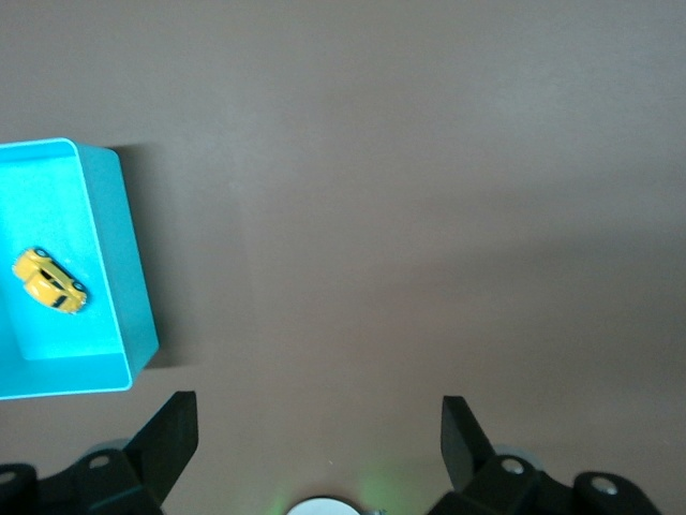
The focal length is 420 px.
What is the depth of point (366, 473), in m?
0.68
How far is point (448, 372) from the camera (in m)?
0.64
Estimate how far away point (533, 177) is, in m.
0.57
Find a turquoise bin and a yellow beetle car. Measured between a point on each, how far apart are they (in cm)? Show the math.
Turquoise bin: at (62, 193), depth ≈ 58.8 cm
Yellow beetle car: at (48, 283), depth ≈ 58.3 cm
Offset across the image ≈ 12.9 cm
Depth offset = 58.8 - 58.3 = 0.5 cm
Total distance = √(offset across the image² + depth offset²) = √(12.9² + 0.5²) = 12.9 cm
